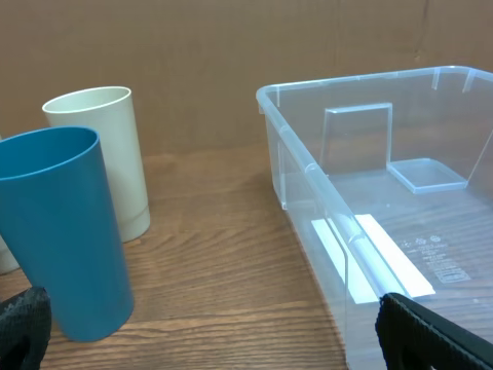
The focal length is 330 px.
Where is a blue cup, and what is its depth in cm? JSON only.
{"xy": [34, 175], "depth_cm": 19.9}
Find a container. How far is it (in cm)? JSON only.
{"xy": [406, 148], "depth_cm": 46.8}
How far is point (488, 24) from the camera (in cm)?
54.3
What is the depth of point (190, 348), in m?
0.268
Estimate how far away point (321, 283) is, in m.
0.296
